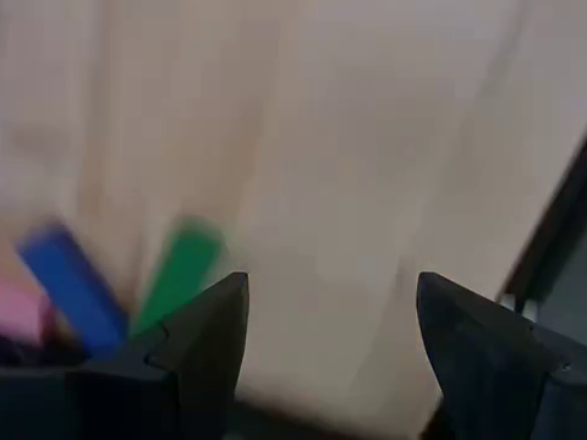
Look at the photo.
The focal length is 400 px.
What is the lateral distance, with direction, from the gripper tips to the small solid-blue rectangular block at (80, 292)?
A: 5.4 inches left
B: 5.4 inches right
A
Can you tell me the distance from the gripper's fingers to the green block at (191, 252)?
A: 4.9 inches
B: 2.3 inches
A
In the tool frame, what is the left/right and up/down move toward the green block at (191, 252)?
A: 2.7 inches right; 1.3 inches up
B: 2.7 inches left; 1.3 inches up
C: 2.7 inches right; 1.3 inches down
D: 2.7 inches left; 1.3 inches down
D
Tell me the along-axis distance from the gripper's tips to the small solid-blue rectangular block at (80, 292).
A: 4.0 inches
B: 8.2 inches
A
